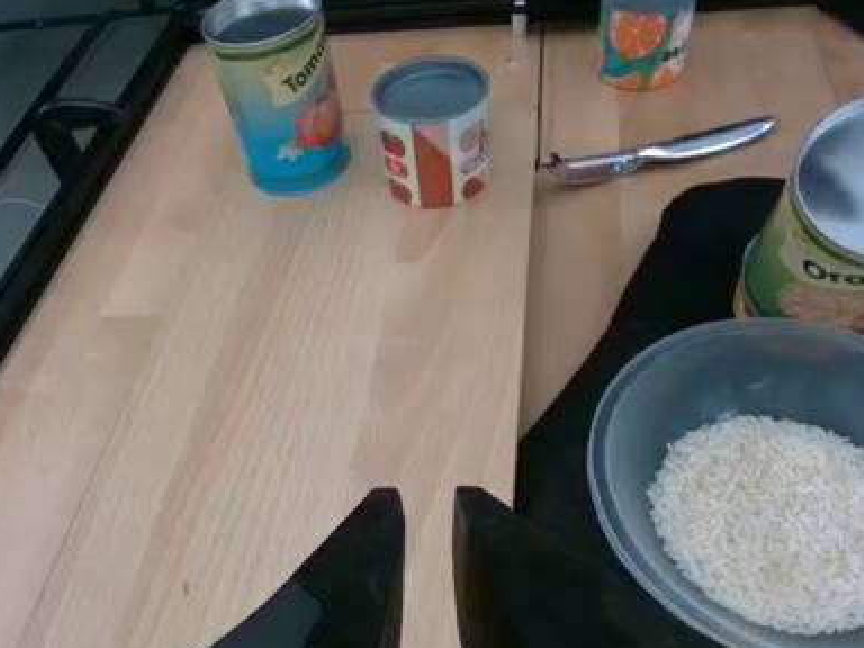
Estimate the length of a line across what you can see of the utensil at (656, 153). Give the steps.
True size ≈ 14.6 cm
Edges: (553, 172), (766, 134)
Apparent size = √((766 − 553)² + (172 − 134)²) = 216 px
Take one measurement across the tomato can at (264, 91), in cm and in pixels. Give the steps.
True size ≈ 6.3 cm
Edges: (225, 99), (333, 78)
Apparent size = √((333 − 225)² + (99 − 78)²) = 110 px
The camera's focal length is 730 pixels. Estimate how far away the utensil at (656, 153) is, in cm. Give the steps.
Distance from the camera = focal length × true size / apparent size = 730 × 14.6 / 216 = 49.3 cm
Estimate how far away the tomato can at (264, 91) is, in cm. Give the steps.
Distance from the camera = focal length × true size / apparent size = 730 × 6.3 / 110 = 41.8 cm
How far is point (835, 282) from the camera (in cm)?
27.9
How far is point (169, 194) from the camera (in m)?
0.555
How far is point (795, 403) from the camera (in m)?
0.327
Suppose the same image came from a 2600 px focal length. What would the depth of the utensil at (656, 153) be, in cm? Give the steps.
Distance from the camera = focal length × true size / apparent size = 2600 × 14.6 / 216 = 175.7 cm
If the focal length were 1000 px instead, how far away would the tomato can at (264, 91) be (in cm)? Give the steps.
Distance from the camera = focal length × true size / apparent size = 1000 × 6.3 / 110 = 57.3 cm
